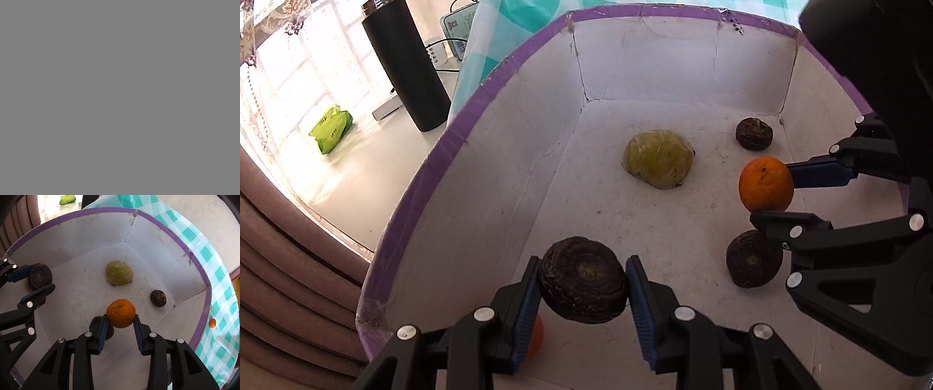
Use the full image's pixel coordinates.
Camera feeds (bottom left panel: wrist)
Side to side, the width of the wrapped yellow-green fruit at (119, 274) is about 57 millimeters.
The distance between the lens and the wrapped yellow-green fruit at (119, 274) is 178 millimeters.
